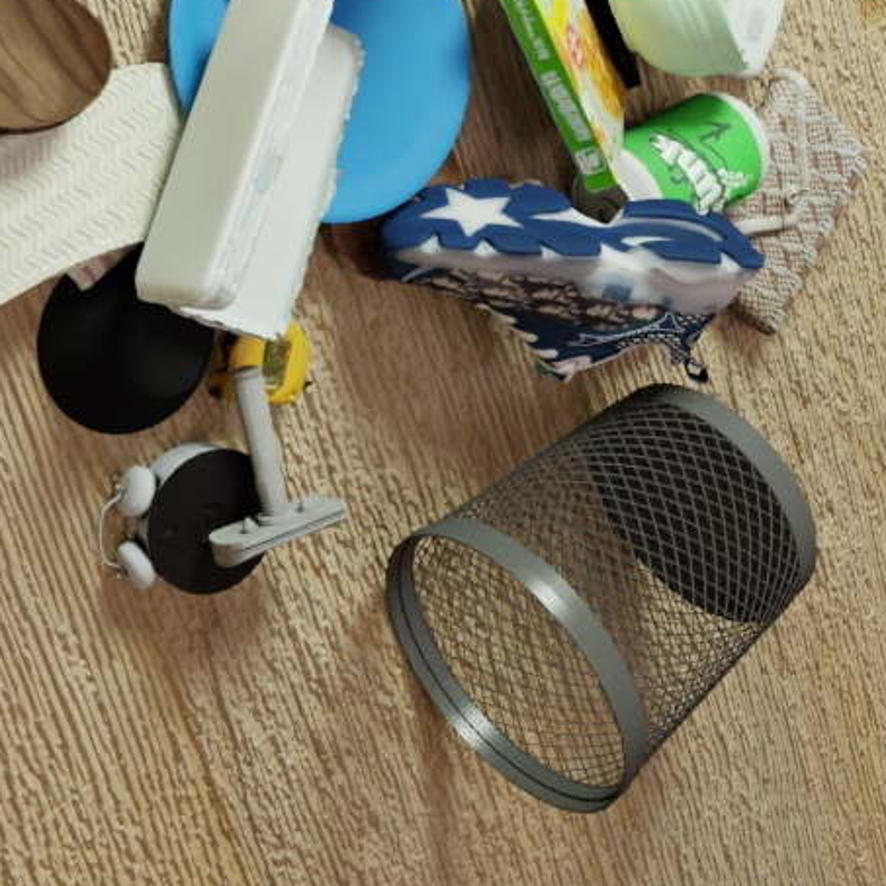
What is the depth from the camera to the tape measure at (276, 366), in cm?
117.2
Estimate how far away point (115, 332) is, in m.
1.080
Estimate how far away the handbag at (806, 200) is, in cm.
142.9
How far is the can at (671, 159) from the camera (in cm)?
132.7
